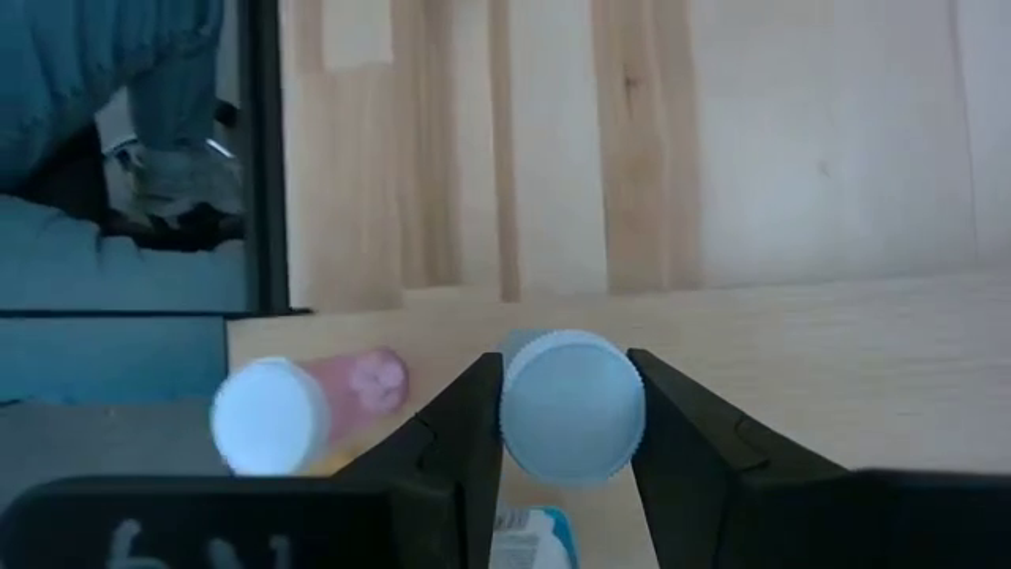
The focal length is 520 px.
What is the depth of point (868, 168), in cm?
19.1
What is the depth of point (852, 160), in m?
0.192
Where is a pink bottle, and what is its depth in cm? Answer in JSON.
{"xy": [289, 408], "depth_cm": 11.4}
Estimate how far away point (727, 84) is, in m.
0.201
